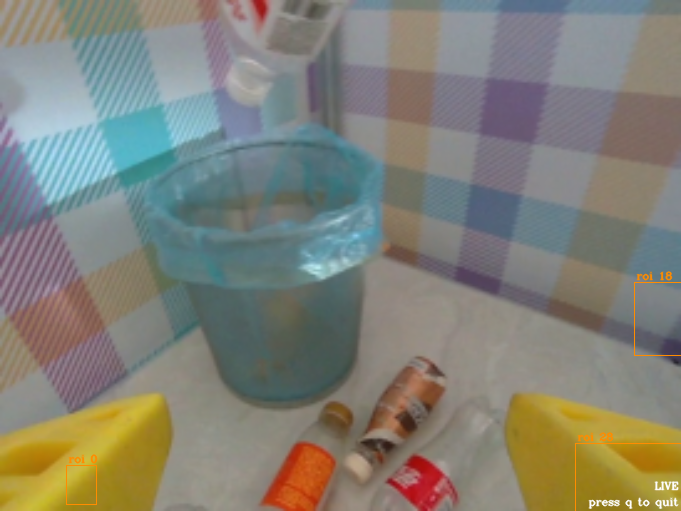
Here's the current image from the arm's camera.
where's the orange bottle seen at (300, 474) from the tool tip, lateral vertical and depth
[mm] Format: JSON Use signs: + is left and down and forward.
{"left_mm": 34, "down_mm": 306, "forward_mm": 211}
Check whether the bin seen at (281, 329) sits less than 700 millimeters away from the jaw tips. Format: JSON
{"answer": true}
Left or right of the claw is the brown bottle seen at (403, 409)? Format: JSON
{"answer": "right"}
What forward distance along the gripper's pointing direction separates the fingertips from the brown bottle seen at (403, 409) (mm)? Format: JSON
{"answer_mm": 290}
